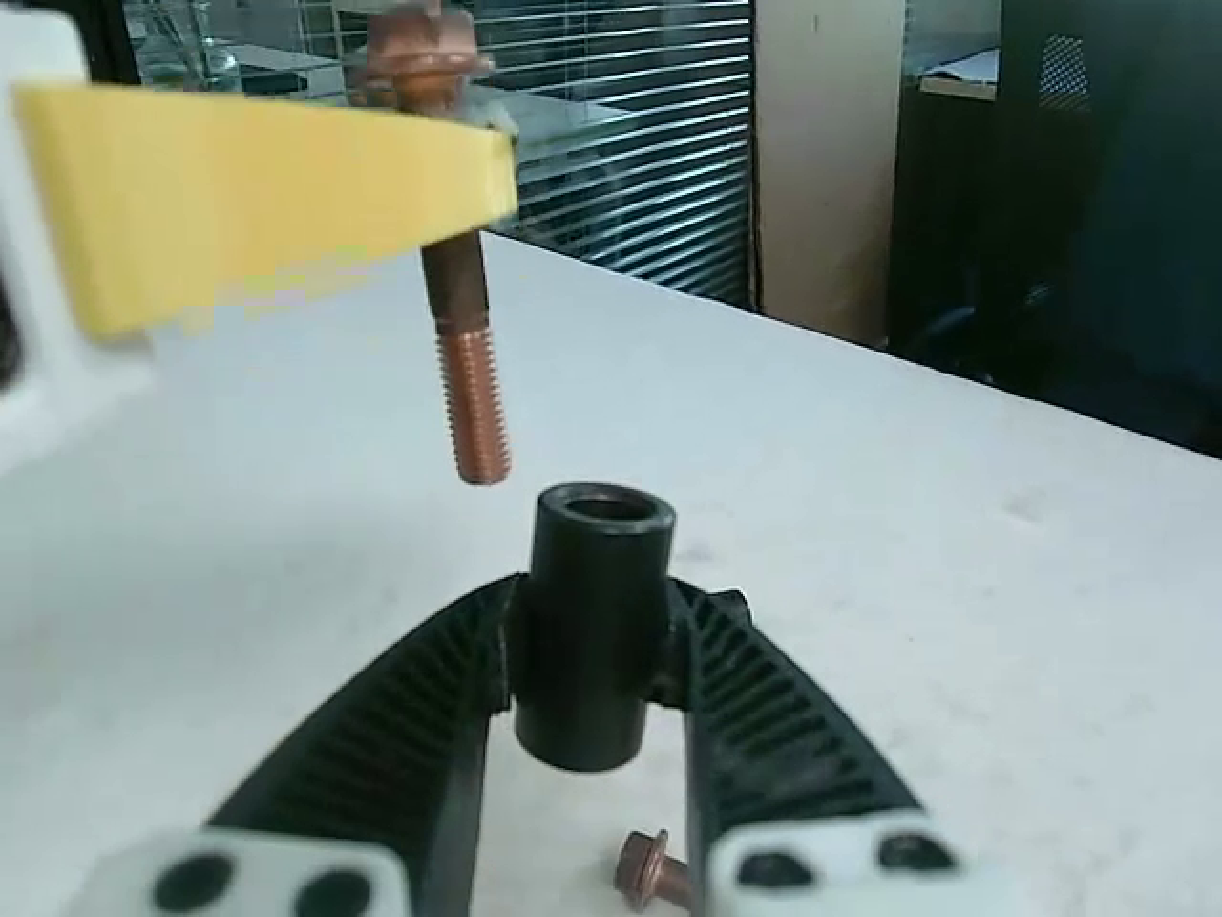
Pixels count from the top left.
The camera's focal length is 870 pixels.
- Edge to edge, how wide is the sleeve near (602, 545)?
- About 24 millimetres.
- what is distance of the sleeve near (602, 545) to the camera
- About 117 millimetres.
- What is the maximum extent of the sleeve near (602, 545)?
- About 42 millimetres.
